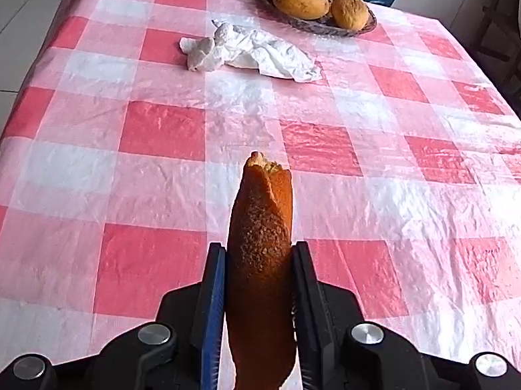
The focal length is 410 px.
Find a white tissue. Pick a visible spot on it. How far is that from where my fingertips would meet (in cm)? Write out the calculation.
Where the fingertips would meet: at (251, 259), depth ≈ 13.1 cm
White tissue: at (234, 45), depth ≈ 33.6 cm
Ahead = object depth − fingertip depth = 33.6 − 13.1 = 20.5 cm
Right of the fingertips ≈ -1.5 cm
Down from the fingertips ≈ -12.4 cm
Distance = √(ahead² + right² + down²) = √(20.5² + (-1.5)² + (-12.4)²) = 24.0 cm
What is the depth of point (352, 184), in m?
0.275
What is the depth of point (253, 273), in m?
0.108
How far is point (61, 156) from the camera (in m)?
0.232
